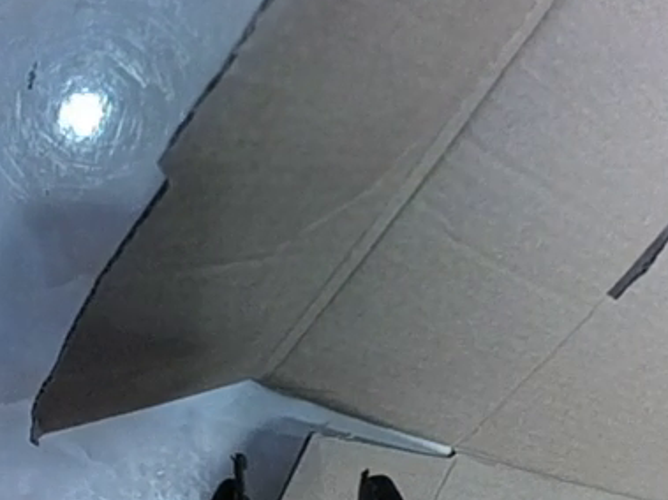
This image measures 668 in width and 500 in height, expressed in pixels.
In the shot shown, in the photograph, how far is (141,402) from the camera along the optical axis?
0.440 feet

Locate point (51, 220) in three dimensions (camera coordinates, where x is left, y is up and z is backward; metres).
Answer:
(0.060, 0.005, -0.124)

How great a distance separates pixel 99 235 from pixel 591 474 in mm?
169

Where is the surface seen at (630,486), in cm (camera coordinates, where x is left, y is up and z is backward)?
(-10.6, -8.6, -19.6)

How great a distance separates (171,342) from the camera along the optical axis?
13.6 cm

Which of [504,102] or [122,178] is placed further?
[504,102]

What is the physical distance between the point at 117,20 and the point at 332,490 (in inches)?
4.96

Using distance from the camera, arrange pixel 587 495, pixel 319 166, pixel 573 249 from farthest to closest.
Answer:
pixel 587 495 > pixel 573 249 > pixel 319 166

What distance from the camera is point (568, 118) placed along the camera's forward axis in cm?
15.8

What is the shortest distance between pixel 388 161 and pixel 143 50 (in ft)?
0.206

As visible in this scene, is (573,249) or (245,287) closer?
(245,287)

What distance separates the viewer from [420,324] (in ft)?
0.517

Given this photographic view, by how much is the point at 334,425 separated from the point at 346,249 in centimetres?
4.5

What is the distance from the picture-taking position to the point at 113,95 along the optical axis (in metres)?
0.127

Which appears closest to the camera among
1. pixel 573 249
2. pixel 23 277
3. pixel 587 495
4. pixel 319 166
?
pixel 23 277

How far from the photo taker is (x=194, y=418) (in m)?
0.139

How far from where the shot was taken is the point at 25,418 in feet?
0.406

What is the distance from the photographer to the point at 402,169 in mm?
149

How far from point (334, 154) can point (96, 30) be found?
0.202 feet

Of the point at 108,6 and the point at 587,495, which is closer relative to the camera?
the point at 108,6

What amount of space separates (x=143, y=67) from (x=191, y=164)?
2.4cm

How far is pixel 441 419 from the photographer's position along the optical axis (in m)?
0.165

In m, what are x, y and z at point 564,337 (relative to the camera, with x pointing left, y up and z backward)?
(-0.067, -0.026, -0.172)
